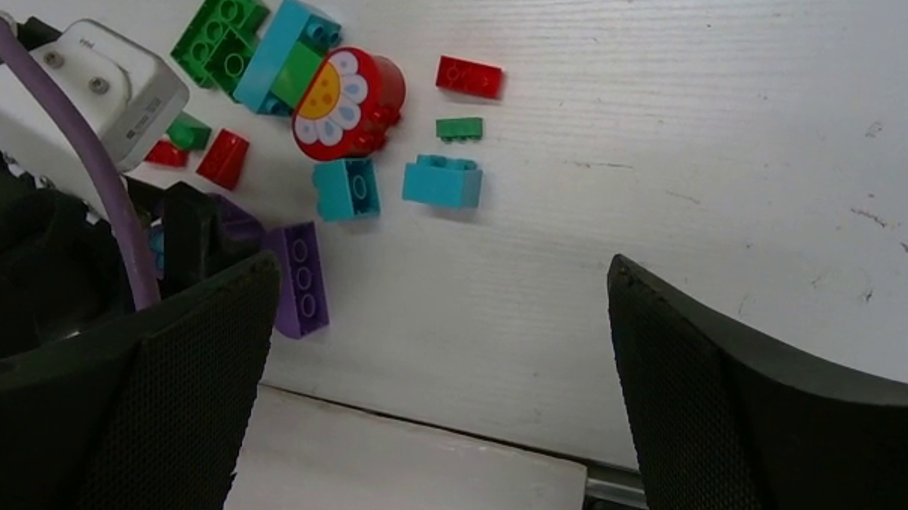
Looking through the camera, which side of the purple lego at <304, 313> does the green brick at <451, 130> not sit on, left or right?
left
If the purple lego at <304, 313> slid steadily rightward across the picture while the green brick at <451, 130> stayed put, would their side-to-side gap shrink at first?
yes
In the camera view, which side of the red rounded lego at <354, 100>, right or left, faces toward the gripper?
right
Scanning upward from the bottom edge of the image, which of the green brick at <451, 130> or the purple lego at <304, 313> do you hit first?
the purple lego
